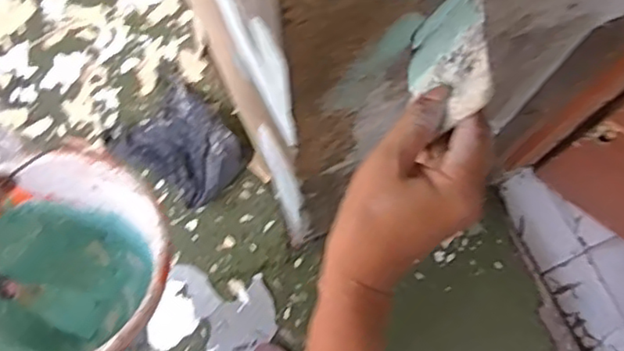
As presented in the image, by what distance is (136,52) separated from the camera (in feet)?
5.12

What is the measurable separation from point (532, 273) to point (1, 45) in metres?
1.43

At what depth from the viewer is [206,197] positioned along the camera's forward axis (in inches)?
54.67

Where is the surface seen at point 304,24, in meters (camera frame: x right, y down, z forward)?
(-0.006, -0.115, 0.463)

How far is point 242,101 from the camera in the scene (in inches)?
58.06

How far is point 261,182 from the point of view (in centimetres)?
141.8

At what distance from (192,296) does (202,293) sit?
0.02 metres

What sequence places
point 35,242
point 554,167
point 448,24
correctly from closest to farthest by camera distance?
point 448,24
point 35,242
point 554,167

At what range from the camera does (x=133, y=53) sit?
1.56 m

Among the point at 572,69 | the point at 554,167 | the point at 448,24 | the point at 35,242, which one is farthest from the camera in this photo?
the point at 554,167

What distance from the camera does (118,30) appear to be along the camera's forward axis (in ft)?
5.17

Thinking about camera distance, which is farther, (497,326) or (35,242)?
(497,326)

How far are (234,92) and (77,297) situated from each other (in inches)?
31.73

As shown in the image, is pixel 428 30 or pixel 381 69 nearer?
pixel 428 30

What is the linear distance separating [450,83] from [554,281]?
121.0 centimetres

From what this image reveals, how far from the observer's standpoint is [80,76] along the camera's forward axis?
156.4 centimetres

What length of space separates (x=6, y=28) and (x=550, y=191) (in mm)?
1458

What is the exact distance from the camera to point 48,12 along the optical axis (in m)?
1.61

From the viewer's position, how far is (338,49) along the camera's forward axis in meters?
0.53

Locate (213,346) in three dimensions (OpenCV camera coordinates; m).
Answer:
(-0.213, 0.371, 1.347)

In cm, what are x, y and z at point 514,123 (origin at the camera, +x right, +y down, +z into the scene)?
(38.3, -9.8, 115.4)

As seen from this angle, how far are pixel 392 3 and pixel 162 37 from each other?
1.16 m

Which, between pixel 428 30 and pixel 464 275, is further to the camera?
pixel 464 275
